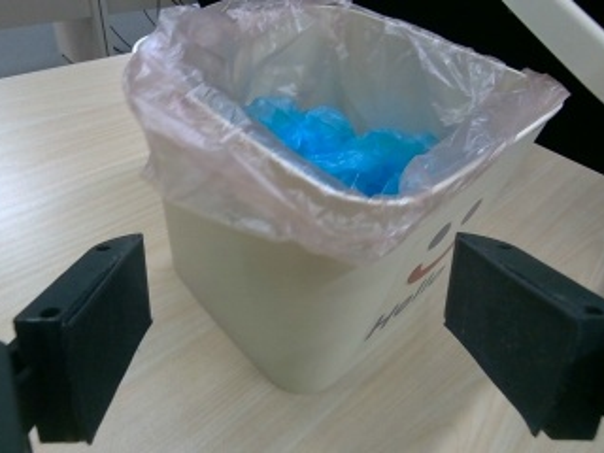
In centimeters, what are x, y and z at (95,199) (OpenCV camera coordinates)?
(-16.4, -2.2, 31.1)

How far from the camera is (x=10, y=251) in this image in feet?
0.857

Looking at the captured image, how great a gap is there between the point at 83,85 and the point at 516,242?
1.511ft

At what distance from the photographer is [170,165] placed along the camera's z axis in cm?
12.9

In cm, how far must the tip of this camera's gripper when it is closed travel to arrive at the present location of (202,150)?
4.5

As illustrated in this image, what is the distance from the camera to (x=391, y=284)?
0.576 ft

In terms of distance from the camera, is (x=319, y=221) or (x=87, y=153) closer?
(x=319, y=221)

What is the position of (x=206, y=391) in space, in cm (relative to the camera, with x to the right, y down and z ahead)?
(-5.2, 9.0, 21.8)

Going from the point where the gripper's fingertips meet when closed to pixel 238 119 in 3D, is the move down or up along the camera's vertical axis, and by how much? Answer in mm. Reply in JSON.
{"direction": "up", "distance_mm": 44}

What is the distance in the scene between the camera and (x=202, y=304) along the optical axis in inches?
10.04

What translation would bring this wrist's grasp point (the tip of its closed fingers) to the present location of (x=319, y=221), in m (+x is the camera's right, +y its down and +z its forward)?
(0.005, -0.009, 0.006)

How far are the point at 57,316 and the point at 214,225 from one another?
134 mm

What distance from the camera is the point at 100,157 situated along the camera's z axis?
349mm

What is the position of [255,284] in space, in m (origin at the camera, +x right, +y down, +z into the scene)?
(-0.022, 0.026, 0.187)

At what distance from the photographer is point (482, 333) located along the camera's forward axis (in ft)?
0.301

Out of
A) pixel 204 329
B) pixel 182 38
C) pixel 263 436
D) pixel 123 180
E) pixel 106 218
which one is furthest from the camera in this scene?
pixel 123 180

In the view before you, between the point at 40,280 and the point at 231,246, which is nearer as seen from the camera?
the point at 231,246

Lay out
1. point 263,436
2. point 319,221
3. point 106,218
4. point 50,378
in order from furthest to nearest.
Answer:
point 106,218 → point 263,436 → point 319,221 → point 50,378

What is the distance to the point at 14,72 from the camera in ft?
5.780

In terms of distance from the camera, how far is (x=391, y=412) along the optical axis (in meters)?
0.228

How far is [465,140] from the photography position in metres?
0.156

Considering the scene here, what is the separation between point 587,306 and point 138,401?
0.677ft

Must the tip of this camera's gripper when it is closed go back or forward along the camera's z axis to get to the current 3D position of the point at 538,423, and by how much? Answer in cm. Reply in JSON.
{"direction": "back", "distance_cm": 3.7}

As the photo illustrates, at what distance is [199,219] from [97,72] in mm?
369

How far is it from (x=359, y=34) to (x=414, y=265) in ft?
0.526

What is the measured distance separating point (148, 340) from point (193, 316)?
3.0 centimetres

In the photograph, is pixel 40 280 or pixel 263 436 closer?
pixel 263 436
